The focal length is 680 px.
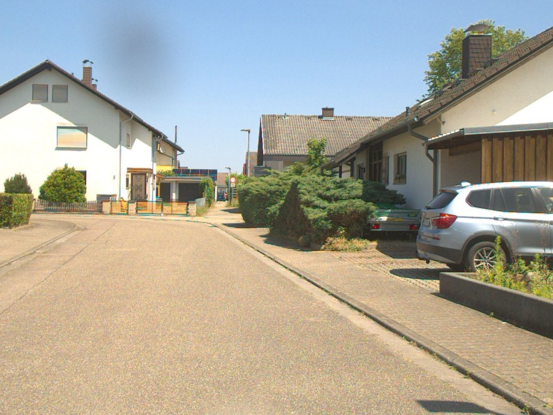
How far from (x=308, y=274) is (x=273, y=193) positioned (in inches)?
634

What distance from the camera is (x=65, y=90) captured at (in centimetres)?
4460

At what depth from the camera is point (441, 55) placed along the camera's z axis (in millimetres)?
73472

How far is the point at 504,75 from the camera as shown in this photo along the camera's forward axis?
60.3ft

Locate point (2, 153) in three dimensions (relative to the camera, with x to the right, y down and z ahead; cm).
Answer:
(-1812, -341, 4432)

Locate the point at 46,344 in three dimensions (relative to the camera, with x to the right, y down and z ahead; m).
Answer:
(-2.32, 1.32, 6.82)

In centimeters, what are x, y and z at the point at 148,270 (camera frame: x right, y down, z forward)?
(-249, 118, 1318)

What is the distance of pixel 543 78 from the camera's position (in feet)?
61.2

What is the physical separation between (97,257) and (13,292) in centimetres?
532

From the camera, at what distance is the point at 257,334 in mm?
7543

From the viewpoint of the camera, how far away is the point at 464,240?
39.5 ft

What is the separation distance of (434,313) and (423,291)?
1.87 m

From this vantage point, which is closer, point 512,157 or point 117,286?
point 117,286

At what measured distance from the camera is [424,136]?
1873 cm

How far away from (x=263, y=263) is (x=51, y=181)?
98.9 ft

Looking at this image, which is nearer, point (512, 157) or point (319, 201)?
point (512, 157)

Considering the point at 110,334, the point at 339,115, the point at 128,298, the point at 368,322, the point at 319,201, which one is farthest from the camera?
the point at 339,115

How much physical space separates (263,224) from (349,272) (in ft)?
53.5

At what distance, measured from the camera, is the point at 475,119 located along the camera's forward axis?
18.6m

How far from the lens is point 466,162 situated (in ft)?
61.0

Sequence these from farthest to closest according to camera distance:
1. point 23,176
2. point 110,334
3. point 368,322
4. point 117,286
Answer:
point 23,176, point 117,286, point 368,322, point 110,334

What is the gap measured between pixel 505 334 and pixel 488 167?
26.9 ft
